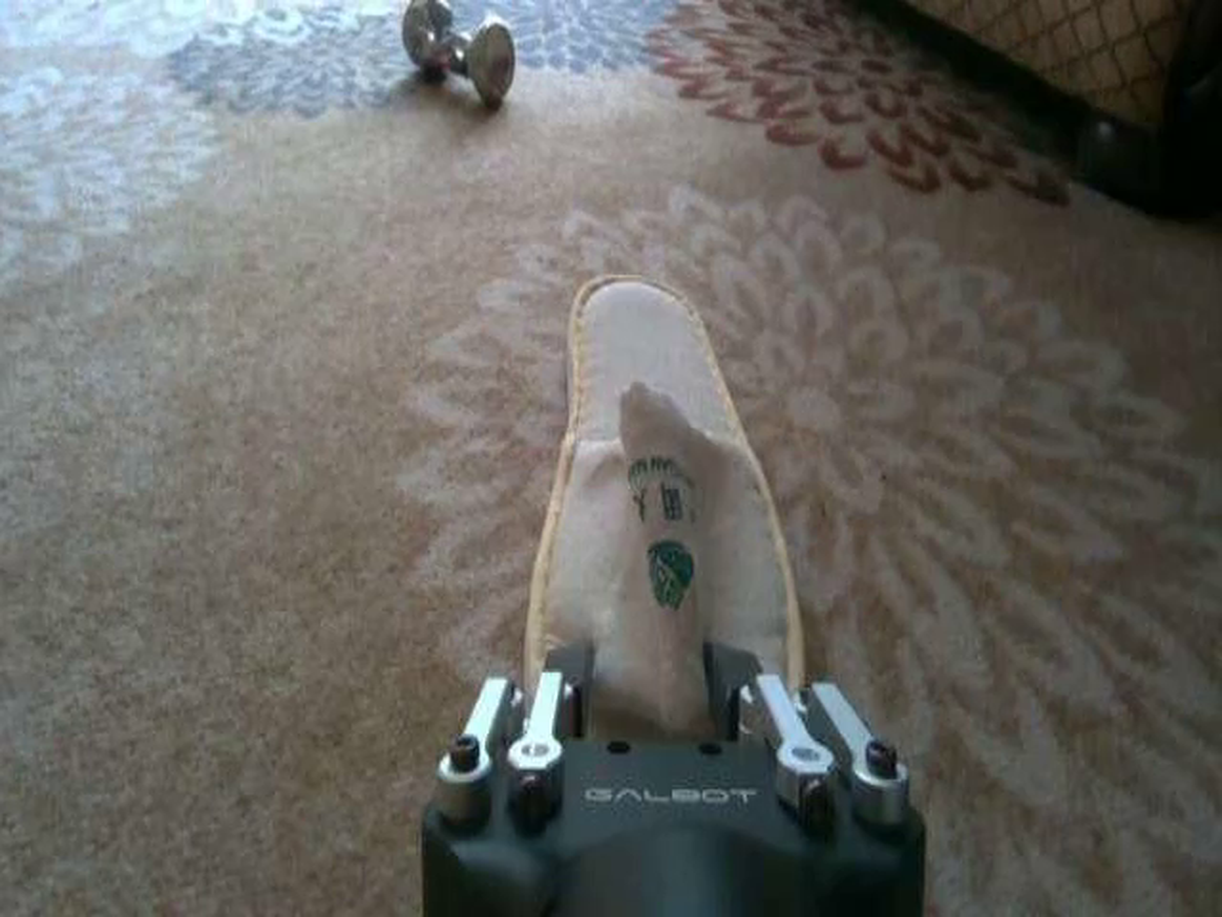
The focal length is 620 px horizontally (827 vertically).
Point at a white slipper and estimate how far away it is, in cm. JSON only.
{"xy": [663, 558], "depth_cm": 21.6}
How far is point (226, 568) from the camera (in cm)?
25.2
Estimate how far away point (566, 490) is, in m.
0.27
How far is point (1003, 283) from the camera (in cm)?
42.8
